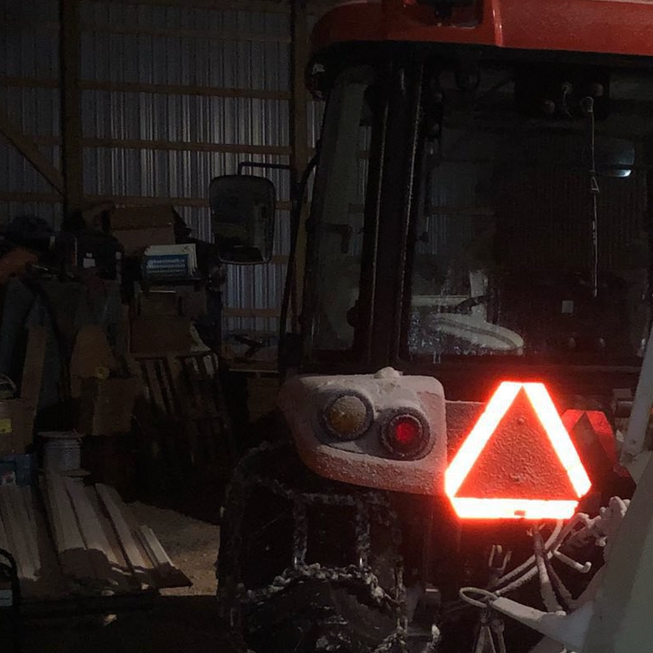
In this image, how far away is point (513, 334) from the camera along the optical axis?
358 centimetres

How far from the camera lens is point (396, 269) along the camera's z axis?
3.54 m

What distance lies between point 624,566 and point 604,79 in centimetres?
180

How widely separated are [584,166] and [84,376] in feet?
25.4

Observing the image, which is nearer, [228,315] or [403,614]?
[403,614]

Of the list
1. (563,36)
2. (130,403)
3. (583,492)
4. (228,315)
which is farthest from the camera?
(228,315)

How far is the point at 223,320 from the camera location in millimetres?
14306

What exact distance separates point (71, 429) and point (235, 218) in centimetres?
726

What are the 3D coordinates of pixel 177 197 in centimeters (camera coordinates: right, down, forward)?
(-155, -134, 1471)

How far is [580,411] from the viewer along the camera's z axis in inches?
132

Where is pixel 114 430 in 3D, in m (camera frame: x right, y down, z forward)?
(-1.67, 0.84, 10.88)

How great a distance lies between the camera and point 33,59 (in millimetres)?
14651

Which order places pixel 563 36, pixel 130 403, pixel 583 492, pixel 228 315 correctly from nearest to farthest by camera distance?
pixel 583 492 < pixel 563 36 < pixel 130 403 < pixel 228 315

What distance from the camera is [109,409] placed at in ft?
35.6

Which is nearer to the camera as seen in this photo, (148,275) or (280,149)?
(148,275)

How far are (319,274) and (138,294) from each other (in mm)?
8576

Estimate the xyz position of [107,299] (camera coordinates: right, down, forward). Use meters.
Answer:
(-1.86, -0.22, 11.94)

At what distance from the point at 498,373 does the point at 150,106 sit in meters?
11.7

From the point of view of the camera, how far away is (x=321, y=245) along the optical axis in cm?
394

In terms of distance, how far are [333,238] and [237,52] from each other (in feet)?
37.6

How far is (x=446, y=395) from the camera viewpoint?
3516 mm

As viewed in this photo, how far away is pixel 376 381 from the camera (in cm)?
329

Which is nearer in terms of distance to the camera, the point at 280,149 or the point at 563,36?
the point at 563,36
